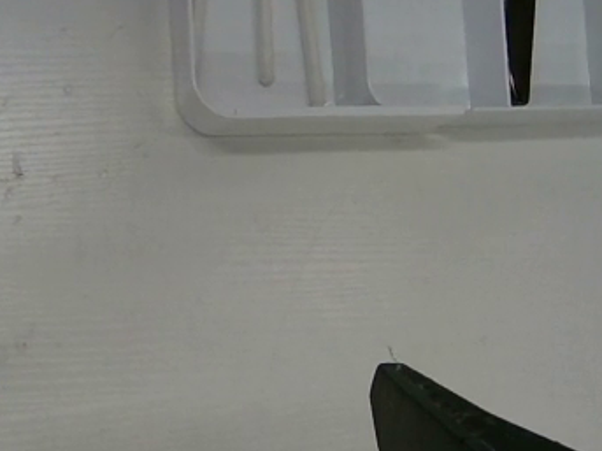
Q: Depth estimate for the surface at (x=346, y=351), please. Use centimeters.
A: Approx. 36.7 cm
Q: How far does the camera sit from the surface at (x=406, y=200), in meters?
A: Approx. 0.387 m
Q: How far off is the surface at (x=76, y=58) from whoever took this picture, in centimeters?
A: Approx. 33.2 cm
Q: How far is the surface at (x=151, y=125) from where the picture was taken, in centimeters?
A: Approx. 34.2 cm
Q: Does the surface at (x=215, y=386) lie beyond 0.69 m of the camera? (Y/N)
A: N
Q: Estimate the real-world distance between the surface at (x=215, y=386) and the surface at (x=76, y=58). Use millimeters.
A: Approx. 176 mm
